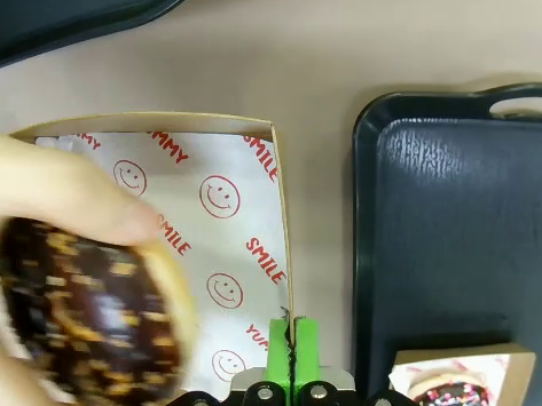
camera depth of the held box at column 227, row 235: 15.1 cm.
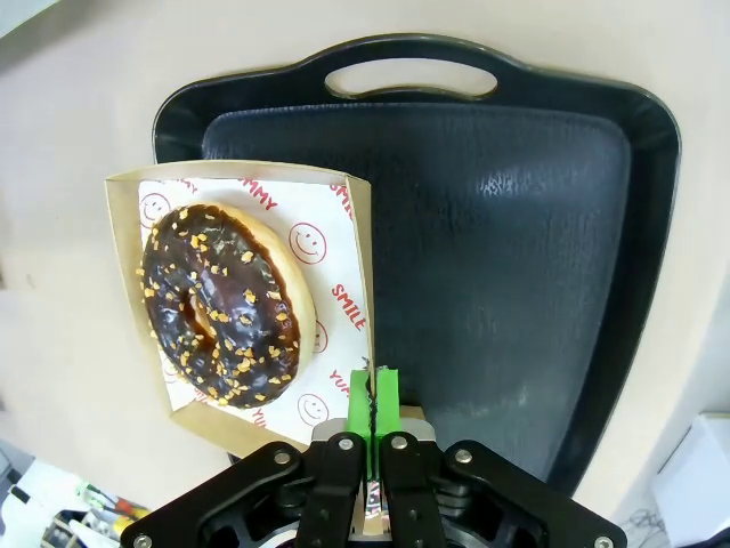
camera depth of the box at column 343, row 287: 14.7 cm.
